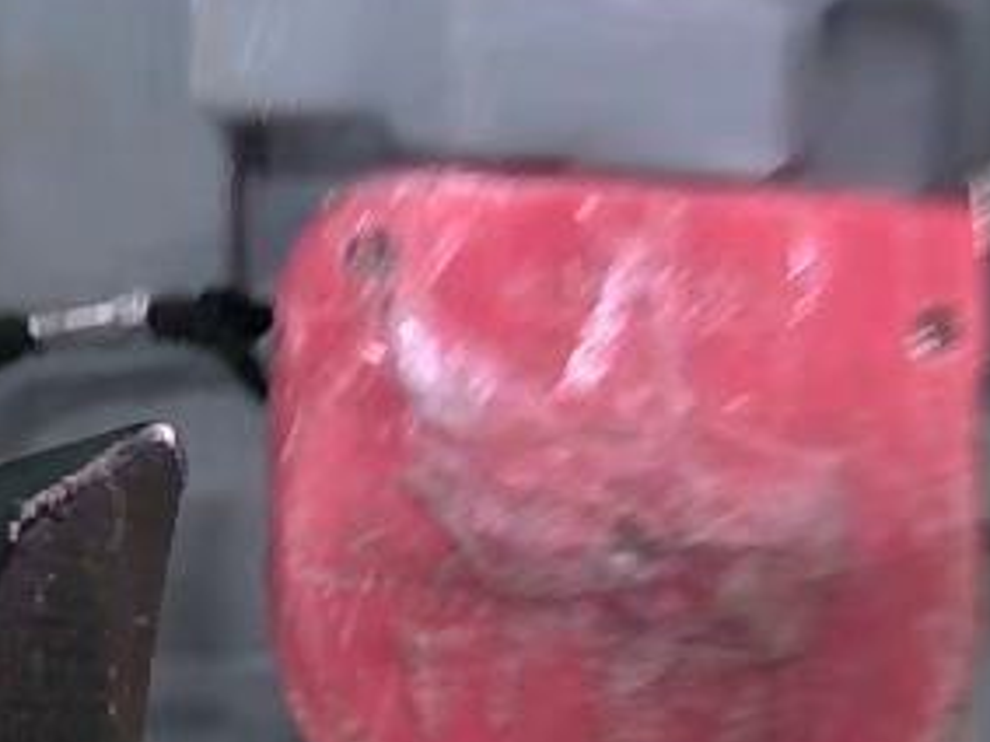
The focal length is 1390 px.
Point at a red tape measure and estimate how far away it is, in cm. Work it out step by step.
Position in the image: (631, 544)
Edge pixels: (270, 535), (984, 556)
Size in the image = sqrt((984 - 270)^2 + (556 - 535)^2) = 714 px
Real size: about 5.7 cm
Depth = focal length * real size / size in the image = 1390 * 5.7 / 714 = 11.1 cm
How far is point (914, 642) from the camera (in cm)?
11.0
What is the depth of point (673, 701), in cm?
10.7
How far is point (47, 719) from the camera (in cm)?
7.5
